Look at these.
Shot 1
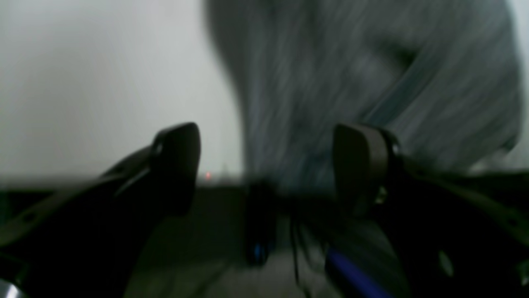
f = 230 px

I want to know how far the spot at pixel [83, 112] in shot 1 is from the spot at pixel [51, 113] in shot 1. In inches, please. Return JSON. {"answer_in": 0.6}
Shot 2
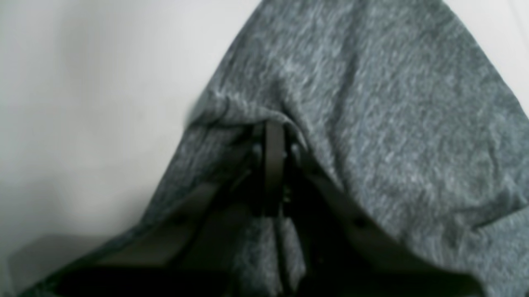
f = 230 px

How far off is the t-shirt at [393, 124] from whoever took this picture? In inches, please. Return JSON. {"answer_in": 5.3}
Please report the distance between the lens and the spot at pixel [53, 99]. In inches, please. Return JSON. {"answer_in": 3.7}
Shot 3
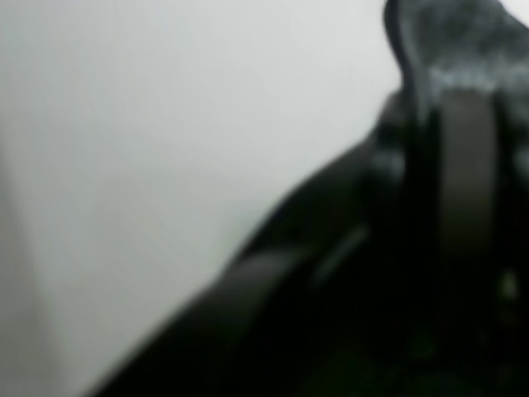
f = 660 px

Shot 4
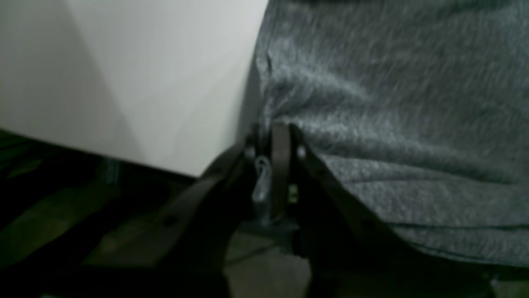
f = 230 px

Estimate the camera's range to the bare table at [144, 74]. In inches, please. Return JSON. {"answer_in": 5.9}
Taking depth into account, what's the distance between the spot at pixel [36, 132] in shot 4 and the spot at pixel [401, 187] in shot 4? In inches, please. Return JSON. {"answer_in": 10.1}
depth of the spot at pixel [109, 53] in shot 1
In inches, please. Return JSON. {"answer_in": 4.9}
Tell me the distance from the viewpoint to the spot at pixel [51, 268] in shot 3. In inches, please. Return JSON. {"answer_in": 7.7}
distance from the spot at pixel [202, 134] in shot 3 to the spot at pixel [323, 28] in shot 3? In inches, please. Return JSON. {"answer_in": 1.8}
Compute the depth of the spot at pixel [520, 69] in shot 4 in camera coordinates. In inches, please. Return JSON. {"answer_in": 6.1}
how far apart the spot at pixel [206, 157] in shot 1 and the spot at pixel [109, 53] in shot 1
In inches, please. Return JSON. {"answer_in": 3.1}
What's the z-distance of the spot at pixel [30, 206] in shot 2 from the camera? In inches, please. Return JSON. {"answer_in": 3.7}
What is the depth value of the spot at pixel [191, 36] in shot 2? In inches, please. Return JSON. {"answer_in": 4.2}
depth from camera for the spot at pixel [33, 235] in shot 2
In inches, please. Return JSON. {"answer_in": 3.7}
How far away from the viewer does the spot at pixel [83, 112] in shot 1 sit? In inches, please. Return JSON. {"answer_in": 4.9}
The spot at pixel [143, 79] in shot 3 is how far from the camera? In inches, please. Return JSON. {"answer_in": 7.7}
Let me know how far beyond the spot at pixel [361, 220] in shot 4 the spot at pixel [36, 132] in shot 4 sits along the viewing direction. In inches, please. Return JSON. {"answer_in": 3.6}
